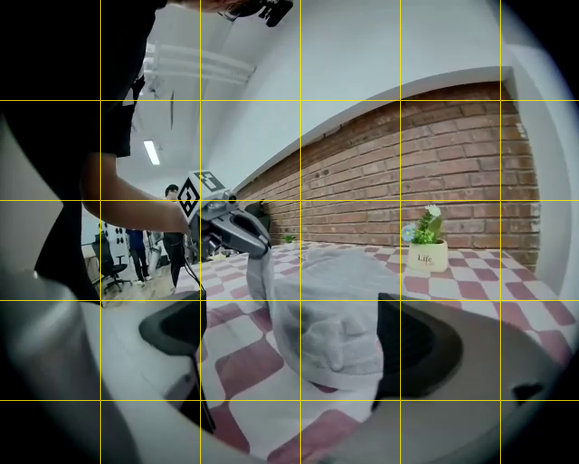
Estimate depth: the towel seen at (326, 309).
Somewhere near 0.228 m.
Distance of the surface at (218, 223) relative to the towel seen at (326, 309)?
roughly 0.246 m
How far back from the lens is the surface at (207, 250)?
Depth: 0.253 m.
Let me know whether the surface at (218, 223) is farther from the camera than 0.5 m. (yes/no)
No.
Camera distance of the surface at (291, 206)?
About 1.100 m.
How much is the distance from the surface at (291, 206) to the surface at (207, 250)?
The distance is about 0.894 m.
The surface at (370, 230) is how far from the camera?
Looks like 0.651 m.
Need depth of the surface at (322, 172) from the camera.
That's 0.830 m.
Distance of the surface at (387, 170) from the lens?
Roughly 0.542 m from the viewpoint.
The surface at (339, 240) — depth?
It's about 0.803 m away.
